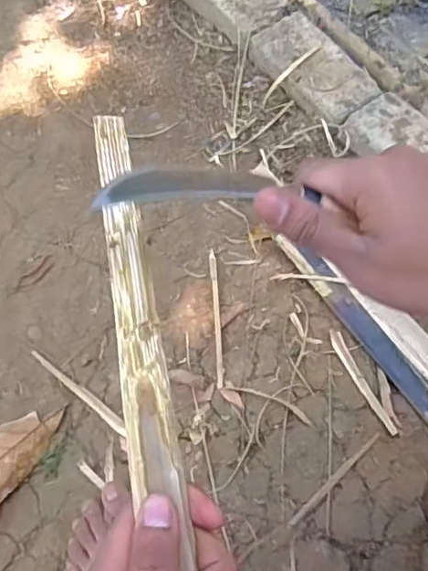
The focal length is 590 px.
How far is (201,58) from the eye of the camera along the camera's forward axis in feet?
3.254

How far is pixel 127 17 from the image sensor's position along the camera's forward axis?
3.457 ft

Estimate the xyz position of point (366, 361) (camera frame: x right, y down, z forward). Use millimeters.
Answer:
(201, 98, 777)

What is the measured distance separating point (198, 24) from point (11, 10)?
35.9 cm

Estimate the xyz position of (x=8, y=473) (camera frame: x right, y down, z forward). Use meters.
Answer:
(-0.246, 0.224, 0.759)

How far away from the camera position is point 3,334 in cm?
85.0

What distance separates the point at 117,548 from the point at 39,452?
1.745ft

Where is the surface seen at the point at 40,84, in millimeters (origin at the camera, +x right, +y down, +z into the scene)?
(-296, -346, 1006)

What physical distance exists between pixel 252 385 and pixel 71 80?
60.6 cm

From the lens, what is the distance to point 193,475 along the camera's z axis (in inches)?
29.58

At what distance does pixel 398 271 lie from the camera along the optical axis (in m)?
0.277

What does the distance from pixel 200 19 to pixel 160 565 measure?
0.968m

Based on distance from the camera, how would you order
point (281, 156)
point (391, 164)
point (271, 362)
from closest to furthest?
1. point (391, 164)
2. point (271, 362)
3. point (281, 156)

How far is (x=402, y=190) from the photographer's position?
0.277m

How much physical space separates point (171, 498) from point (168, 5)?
3.230 feet

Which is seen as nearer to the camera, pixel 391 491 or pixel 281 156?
pixel 391 491

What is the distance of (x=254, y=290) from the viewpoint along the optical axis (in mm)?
829

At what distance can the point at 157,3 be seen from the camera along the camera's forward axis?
1061mm

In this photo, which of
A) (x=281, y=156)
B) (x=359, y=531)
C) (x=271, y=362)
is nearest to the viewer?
(x=359, y=531)

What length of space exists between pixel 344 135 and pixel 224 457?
1.577ft

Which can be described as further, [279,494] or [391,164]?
[279,494]

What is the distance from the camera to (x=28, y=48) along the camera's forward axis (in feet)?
3.377

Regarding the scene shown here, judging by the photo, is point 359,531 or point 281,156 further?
point 281,156
